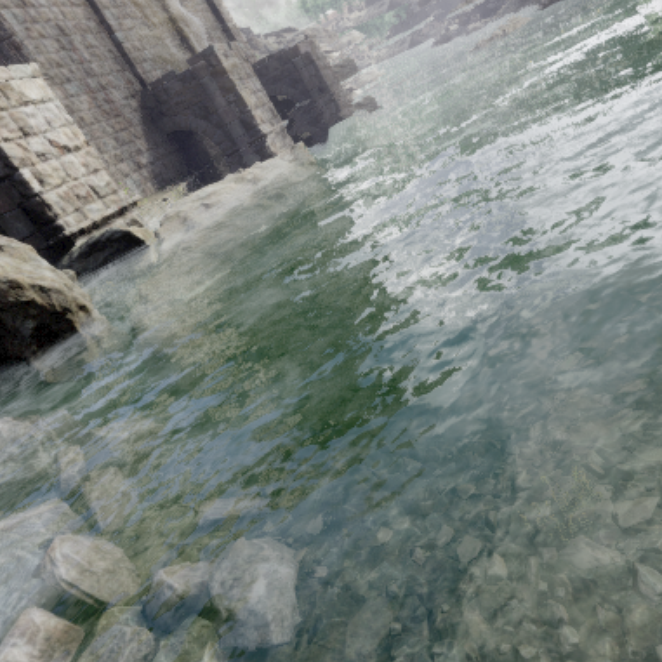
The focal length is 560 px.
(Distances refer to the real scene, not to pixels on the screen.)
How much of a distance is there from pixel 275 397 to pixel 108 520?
4.97ft

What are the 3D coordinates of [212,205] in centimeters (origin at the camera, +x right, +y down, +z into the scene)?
(-197, -220, 1012)

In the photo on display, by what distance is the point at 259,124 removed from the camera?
19436mm

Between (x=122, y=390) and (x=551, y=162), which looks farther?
(x=551, y=162)

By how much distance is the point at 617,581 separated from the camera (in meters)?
2.30

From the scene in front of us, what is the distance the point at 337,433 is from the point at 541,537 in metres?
1.82

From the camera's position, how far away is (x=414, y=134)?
12979 millimetres

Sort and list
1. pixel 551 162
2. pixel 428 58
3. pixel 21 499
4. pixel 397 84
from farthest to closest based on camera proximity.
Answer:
pixel 428 58, pixel 397 84, pixel 551 162, pixel 21 499

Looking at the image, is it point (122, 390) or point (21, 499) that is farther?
point (122, 390)

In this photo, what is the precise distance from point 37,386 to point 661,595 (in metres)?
6.77

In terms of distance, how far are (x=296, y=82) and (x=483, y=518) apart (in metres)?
27.7

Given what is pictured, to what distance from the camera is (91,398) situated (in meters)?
6.32

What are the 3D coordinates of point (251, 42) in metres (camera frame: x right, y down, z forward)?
(-8.98, -34.40, 67.83)

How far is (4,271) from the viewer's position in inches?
251

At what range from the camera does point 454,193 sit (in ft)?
23.3

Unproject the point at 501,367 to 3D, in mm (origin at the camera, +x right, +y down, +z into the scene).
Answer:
(1277, 268, 3983)

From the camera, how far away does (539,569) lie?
2530 millimetres

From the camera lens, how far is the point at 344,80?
29.5 metres

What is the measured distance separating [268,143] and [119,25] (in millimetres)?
6353

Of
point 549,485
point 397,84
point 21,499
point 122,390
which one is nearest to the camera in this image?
point 549,485

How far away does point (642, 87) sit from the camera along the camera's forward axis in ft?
30.3

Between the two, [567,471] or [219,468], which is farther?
[219,468]

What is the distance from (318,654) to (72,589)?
149 cm
